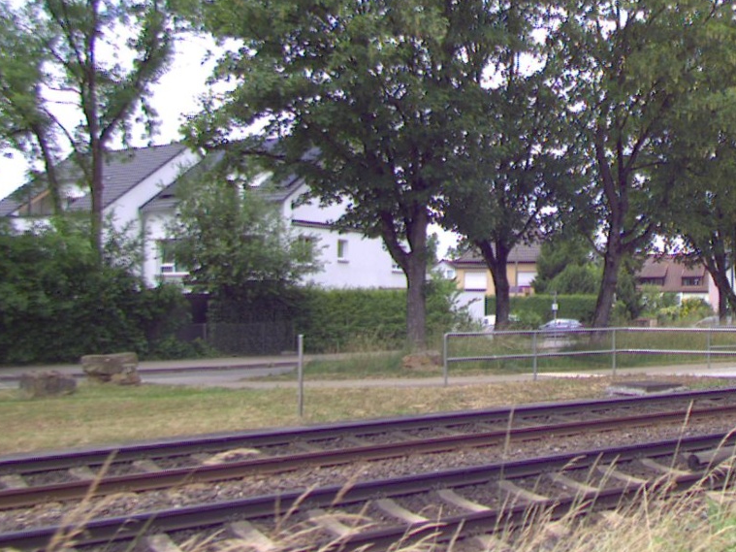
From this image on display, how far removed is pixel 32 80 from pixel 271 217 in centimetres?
972

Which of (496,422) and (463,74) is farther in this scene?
(463,74)

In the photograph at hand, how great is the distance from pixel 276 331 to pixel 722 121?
21.0 m

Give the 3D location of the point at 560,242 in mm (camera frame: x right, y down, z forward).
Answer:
(5555, -942, 27333)

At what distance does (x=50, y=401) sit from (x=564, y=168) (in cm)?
1756

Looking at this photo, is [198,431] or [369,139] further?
[369,139]

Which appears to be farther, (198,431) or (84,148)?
(84,148)

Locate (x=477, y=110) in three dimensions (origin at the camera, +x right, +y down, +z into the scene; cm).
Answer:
(252, -364, 2186)

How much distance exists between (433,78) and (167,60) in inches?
964

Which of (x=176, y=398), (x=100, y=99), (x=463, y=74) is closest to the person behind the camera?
(x=176, y=398)

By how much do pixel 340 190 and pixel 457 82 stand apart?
422 centimetres

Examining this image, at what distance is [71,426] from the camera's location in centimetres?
1400

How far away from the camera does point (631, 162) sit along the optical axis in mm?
30157

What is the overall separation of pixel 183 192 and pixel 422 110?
740 inches

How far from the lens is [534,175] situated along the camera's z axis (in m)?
24.7

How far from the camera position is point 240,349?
37.6 metres

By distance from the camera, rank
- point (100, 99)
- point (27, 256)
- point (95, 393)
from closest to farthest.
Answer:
point (95, 393), point (27, 256), point (100, 99)

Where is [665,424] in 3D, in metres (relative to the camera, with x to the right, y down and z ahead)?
(4.00, 1.93, 12.53)

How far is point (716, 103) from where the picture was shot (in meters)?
23.6

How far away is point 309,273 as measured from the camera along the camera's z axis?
1859 inches

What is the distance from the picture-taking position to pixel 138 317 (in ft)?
112

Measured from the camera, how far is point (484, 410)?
523 inches

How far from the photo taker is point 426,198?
21256 millimetres
